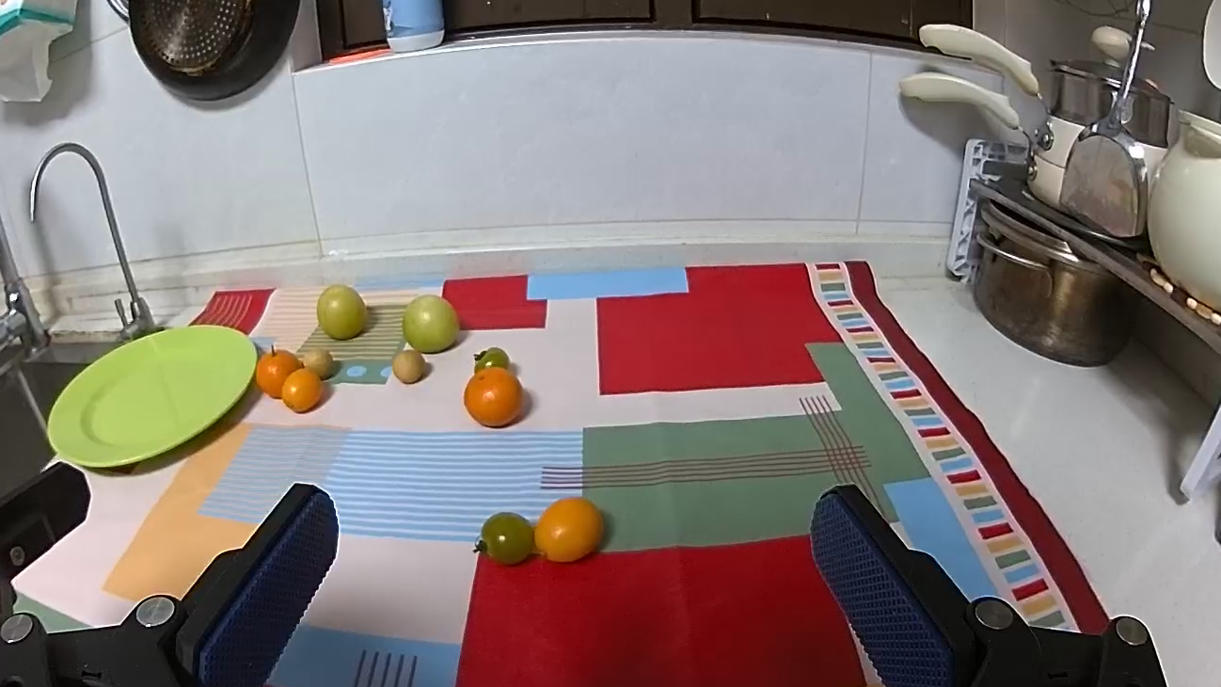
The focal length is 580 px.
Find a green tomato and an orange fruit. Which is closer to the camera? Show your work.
Green tomato: pixel (505, 540), depth ≈ 27.8 cm
Orange fruit: pixel (495, 396), depth ≈ 37.9 cm
Compare the depths: 27.8 < 37.9
Closer to the camera: green tomato
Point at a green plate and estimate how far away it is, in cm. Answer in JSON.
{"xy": [154, 391], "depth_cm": 42.6}
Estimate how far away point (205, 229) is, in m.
0.581
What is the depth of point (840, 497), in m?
0.097
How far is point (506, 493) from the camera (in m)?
0.335
